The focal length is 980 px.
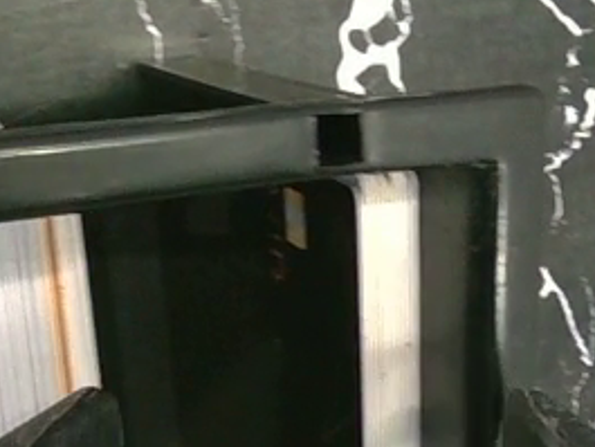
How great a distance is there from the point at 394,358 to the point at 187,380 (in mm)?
50

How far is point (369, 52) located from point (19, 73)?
74 millimetres

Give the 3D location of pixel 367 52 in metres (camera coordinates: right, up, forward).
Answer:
(0.016, 0.037, 0.216)

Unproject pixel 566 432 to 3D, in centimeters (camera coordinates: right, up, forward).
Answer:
(3.3, -2.5, 11.4)

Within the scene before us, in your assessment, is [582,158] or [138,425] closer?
[138,425]

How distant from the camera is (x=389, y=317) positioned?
6.38 inches

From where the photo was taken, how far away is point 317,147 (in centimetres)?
13.0

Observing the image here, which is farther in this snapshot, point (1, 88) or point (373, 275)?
point (1, 88)

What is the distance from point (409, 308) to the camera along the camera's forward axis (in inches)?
6.40

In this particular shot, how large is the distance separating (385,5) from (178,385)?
0.303 ft

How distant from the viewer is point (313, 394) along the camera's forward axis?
188 millimetres

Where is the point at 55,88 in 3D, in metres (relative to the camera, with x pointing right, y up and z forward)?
(-0.046, 0.025, 0.191)

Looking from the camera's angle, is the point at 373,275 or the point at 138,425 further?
the point at 138,425

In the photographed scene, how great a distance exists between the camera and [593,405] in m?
0.27

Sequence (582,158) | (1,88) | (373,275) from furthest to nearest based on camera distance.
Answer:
(582,158) → (1,88) → (373,275)

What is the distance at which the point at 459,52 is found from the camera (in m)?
0.22

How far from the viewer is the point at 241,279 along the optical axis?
19.6 cm

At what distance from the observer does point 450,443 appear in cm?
16.4

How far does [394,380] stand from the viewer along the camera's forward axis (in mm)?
166

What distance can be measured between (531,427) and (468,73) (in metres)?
0.12

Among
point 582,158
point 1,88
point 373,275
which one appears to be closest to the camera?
point 373,275
